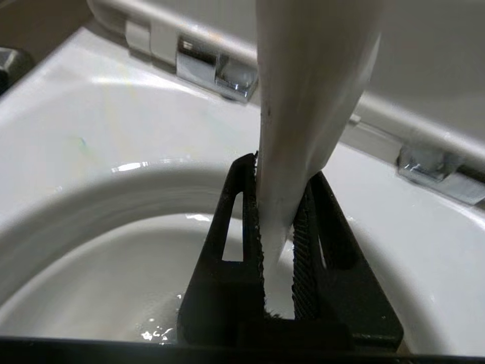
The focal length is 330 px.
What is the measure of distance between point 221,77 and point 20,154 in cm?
14.0

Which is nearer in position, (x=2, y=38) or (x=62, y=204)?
(x=62, y=204)

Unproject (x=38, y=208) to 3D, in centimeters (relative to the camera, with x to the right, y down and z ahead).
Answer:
(-12.0, 1.6, 18.9)

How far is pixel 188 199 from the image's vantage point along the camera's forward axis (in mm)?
241

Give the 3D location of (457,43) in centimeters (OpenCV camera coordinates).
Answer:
(11.0, -7.1, 16.6)

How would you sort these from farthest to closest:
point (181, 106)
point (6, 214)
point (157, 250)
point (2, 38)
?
point (2, 38)
point (157, 250)
point (181, 106)
point (6, 214)

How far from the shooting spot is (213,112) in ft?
0.766

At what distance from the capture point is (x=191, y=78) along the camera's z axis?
0.245m

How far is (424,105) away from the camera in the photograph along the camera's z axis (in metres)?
0.193

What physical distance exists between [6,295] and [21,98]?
0.426 ft

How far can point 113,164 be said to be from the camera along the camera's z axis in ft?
0.670

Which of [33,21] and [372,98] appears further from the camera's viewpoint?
[33,21]

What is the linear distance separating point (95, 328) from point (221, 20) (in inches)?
9.84

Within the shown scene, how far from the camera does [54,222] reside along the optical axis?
20.5 cm

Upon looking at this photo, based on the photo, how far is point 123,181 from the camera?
210 mm

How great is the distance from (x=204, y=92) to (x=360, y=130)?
0.377 feet

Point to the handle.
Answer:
(310, 91)

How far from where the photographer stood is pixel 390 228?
0.208 meters
